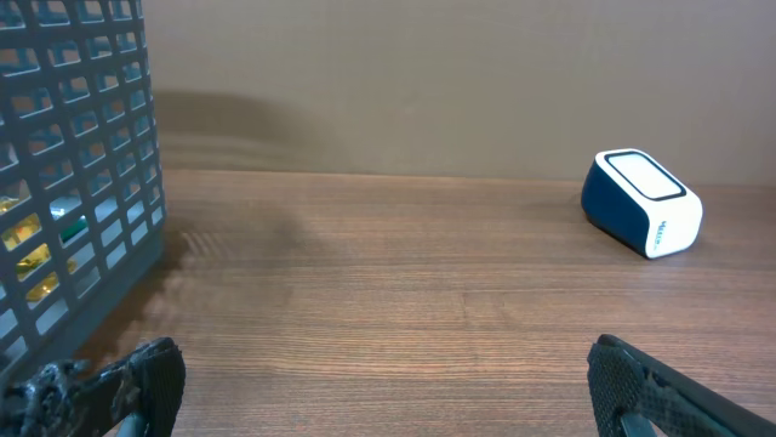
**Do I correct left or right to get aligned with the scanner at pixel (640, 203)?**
right

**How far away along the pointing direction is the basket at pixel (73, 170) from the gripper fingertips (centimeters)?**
approximately 16.9 cm

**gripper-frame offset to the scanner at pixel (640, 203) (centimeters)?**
right: 27.8 cm, down: 10.2 cm and forward: 32.5 cm

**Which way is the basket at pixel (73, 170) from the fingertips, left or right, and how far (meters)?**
left: 0.204 m

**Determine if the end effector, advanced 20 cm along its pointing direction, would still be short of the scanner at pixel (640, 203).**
yes

